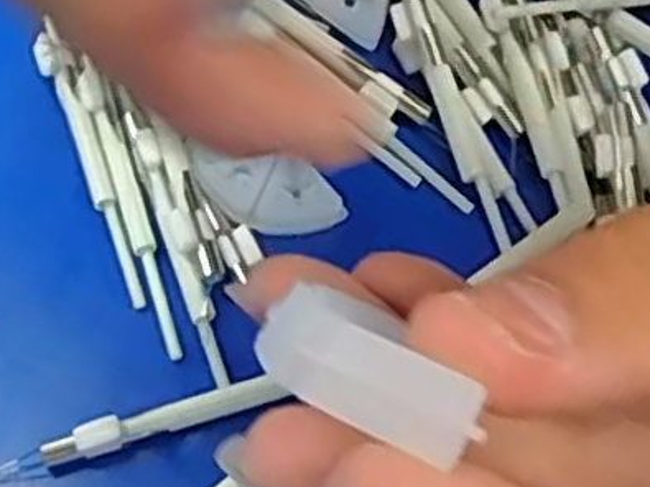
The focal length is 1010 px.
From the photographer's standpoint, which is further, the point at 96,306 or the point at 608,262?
the point at 96,306

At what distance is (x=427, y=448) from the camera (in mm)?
98

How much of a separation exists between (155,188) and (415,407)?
0.374ft

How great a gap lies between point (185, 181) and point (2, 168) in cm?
3.9

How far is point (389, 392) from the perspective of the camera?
100mm

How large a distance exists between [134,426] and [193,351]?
2.0 centimetres

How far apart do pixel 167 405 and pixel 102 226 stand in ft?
0.133

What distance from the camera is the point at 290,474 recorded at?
104 millimetres

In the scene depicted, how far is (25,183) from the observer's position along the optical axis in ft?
0.665

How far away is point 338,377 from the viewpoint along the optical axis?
102mm

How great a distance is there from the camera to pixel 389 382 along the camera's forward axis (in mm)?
101

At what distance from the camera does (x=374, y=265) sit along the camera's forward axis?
0.145 metres

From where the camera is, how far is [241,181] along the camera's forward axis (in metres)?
0.203

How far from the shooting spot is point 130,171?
0.668ft

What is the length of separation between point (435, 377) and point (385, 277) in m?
0.044

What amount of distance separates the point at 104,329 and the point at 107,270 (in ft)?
0.040

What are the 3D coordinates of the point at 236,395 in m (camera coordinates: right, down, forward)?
(-0.017, 0.028, 0.187)

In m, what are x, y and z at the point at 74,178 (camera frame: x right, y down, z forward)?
(-0.051, -0.013, 0.203)

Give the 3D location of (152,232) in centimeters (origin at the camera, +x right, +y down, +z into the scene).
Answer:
(-3.4, -0.2, 19.9)

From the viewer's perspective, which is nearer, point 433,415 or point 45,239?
point 433,415

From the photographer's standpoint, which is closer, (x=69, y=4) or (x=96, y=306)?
(x=69, y=4)
